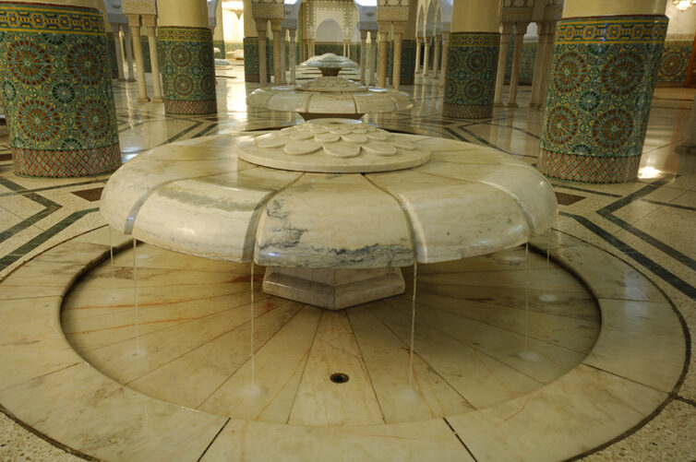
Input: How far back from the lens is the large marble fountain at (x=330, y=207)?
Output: It's roughly 376 centimetres from the lens.
